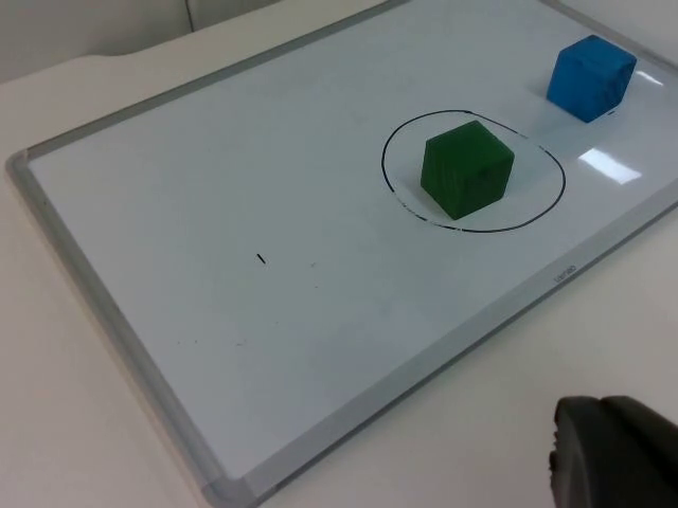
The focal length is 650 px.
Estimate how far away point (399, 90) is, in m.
0.632
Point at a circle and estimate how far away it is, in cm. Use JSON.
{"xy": [476, 230], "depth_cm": 51.3}
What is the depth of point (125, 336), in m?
0.456
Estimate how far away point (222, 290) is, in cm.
48.0
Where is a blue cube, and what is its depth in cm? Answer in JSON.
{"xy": [590, 77], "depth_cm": 56.7}
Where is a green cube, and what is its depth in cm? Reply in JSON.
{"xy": [465, 170], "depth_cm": 48.4}
